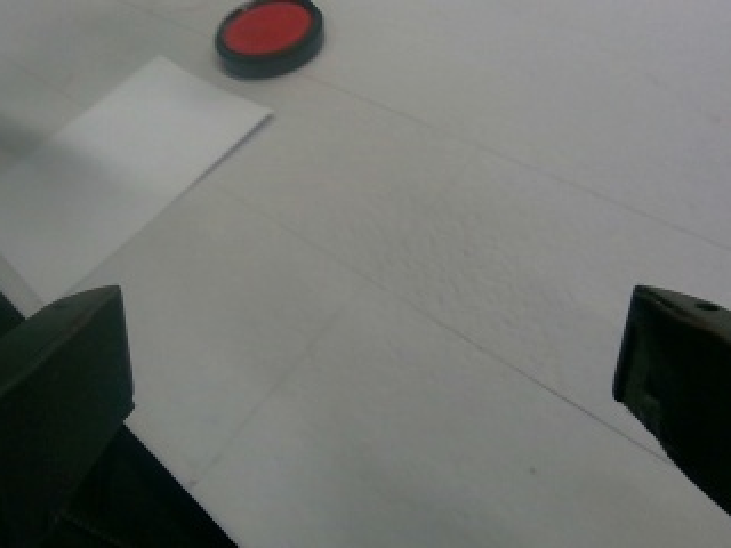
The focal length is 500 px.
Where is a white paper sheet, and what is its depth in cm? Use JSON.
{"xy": [83, 192], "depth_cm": 26.9}
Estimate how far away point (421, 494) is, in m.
0.17
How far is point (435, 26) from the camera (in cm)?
30.0
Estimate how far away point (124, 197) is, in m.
0.26
